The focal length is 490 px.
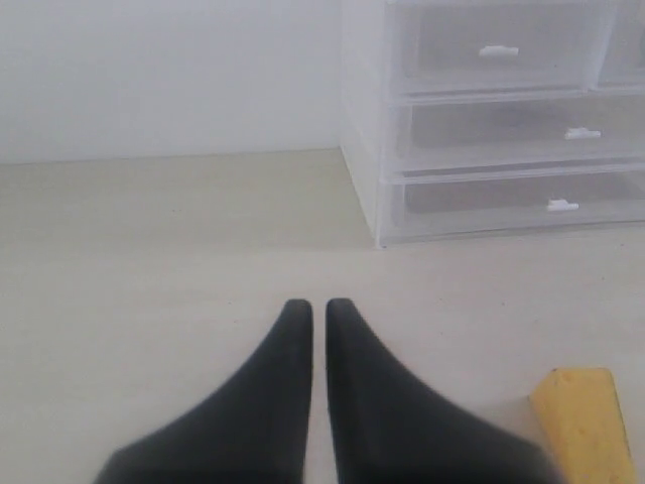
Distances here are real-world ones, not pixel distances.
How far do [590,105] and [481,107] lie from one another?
9.5 centimetres

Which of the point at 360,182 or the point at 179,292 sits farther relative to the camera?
the point at 360,182

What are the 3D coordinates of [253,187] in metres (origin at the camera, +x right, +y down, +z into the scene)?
(-0.080, -0.039, 0.591)

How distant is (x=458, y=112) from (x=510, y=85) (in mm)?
46

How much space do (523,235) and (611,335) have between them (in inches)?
5.43

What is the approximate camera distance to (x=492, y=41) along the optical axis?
0.396m

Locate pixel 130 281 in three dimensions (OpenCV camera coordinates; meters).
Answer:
(-0.168, 0.055, 0.440)

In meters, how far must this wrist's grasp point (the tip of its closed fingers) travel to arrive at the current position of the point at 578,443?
0.230

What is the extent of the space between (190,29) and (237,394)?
58.0 centimetres

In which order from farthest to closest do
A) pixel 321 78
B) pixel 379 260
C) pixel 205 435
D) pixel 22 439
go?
pixel 321 78, pixel 379 260, pixel 22 439, pixel 205 435

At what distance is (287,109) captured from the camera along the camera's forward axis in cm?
64.0

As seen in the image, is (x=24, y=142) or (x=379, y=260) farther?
(x=24, y=142)

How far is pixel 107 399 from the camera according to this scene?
1.092 ft

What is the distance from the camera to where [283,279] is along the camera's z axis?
43.9 cm

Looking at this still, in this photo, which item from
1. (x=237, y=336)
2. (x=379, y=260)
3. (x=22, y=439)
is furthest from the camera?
(x=379, y=260)

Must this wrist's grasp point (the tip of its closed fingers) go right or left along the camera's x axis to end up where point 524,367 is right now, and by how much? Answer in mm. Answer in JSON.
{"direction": "right", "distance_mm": 141}

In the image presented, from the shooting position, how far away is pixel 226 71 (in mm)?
608

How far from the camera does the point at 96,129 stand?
0.636m

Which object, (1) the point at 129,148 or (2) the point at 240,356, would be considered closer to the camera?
(2) the point at 240,356

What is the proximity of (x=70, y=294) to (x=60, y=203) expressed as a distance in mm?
180

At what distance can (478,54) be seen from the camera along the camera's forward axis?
1.317 ft

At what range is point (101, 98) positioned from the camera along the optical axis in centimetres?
61.5

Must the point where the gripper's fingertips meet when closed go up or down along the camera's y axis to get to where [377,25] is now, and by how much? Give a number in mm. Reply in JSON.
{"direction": "up", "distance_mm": 190}

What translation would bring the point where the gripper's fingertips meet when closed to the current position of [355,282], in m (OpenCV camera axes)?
(0.029, 0.023, 0.314)

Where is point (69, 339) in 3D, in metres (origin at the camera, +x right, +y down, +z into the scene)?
(-0.191, 0.091, 0.381)

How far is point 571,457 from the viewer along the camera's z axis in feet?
0.903

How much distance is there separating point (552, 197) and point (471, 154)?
98 millimetres
